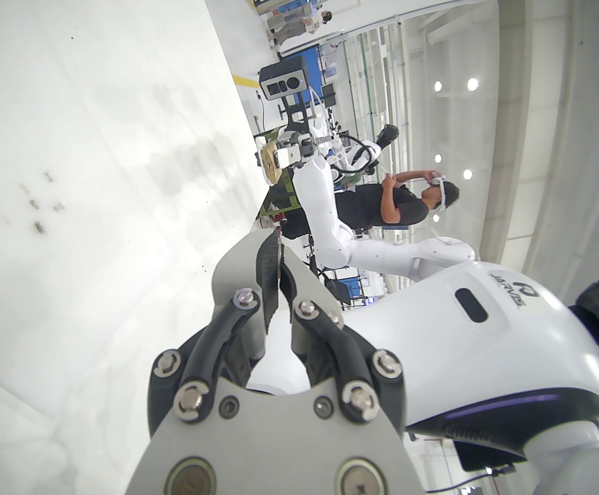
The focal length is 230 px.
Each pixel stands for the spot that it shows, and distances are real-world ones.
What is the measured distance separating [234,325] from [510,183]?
19.769 ft

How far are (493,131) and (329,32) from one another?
367.7 centimetres

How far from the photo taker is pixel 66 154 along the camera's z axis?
0.633ft

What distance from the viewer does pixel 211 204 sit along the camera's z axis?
0.429 m

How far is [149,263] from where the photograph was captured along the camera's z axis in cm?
26.8

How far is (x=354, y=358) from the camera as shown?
7.0 centimetres

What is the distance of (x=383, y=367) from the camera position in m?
0.071

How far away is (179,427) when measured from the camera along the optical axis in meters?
0.054

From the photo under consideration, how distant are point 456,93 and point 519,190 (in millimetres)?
2224

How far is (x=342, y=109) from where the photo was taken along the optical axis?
208.24 inches

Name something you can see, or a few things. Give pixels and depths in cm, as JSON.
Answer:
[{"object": "key", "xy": [280, 251], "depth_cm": 12.5}]

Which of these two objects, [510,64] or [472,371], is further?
[510,64]

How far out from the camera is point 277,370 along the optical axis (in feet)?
1.263

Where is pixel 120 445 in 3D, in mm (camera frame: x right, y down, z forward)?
(-152, 183, 191)

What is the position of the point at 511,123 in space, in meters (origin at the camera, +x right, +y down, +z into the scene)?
(4.046, -2.228, 3.613)

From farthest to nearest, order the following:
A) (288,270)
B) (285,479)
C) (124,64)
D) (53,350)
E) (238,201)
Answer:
(238,201) > (124,64) > (53,350) > (288,270) > (285,479)

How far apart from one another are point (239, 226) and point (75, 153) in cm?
34.5
